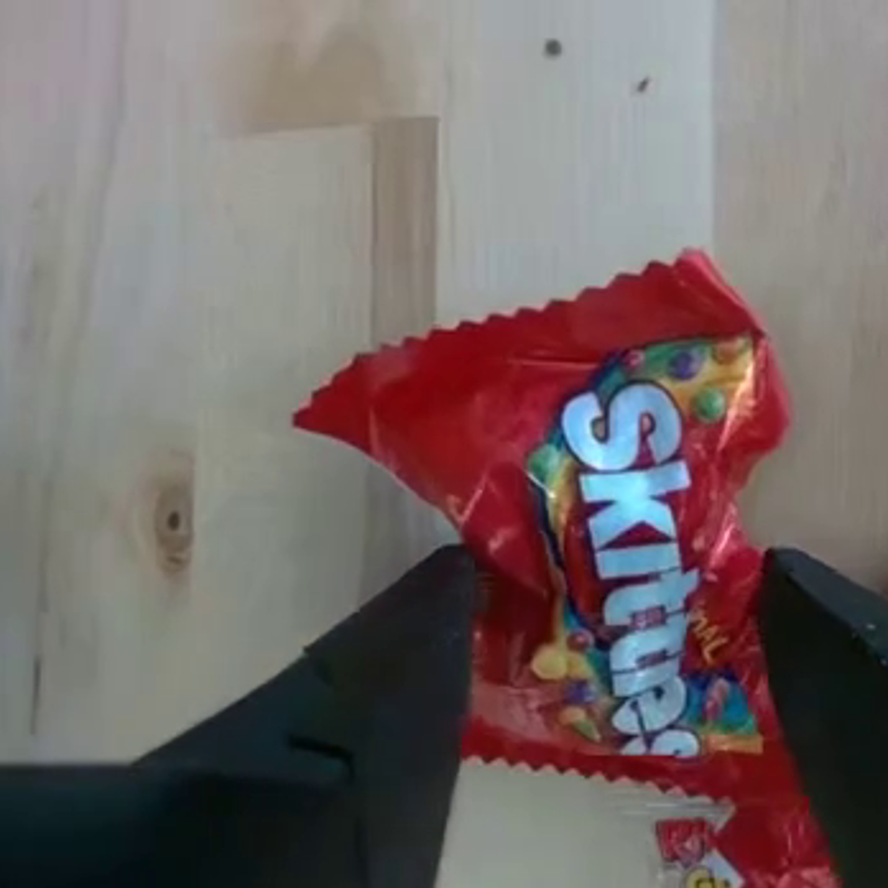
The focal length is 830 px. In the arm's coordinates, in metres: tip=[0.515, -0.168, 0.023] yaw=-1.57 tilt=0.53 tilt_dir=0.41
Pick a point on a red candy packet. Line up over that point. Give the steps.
Red candy packet: pixel (577, 419)
Where the gripper would land: (639, 594)
Gap right in the picture ≈ -0.005 m
Gap up in the picture ≈ 0.021 m
Picture right, in the arm's axes = (cos(yaw), sin(yaw)) = (cos(-1.57), sin(-1.57)) = (0.001, -1.000)
Picture up, in the arm's axes = (-sin(yaw), cos(yaw)) = (1.000, 0.001)
Move = gap right · picture right + gap up · picture up = -0.005 · (0.001, -1.000) + 0.021 · (1.000, 0.001) = (0.021, 0.005) m
New position = tip + move = (0.515, -0.168) + (0.021, 0.005) = (0.536, -0.163) m
Length of the move = √(0.021² + 0.005²) = 0.022 m
Already lined up (within 0.02 m)? 0.022 ≥ 0.02, so no
